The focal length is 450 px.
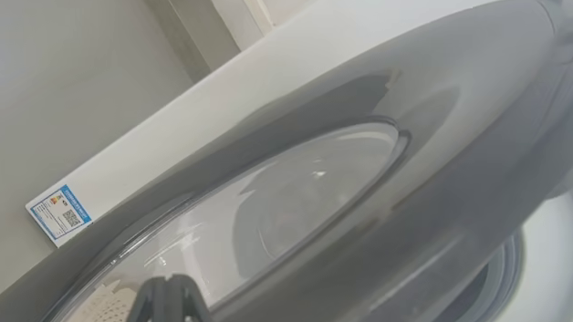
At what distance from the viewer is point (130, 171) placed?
55.3cm

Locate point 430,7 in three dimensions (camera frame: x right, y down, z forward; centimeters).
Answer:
(11.8, -12.9, 43.1)

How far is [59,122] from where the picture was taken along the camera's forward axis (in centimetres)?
81.2

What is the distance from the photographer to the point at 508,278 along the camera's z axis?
1.768 feet

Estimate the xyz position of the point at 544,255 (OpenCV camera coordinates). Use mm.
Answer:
(258, 99, 511)

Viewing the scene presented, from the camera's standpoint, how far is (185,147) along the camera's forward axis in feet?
1.675

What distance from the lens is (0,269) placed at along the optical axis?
0.580 meters

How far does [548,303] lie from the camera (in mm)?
533

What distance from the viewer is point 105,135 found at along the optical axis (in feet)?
2.992

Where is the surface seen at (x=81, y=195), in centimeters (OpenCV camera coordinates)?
(-28.9, 4.8, 59.1)

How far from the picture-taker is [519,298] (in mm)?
544

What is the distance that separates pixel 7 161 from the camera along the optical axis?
67.0cm
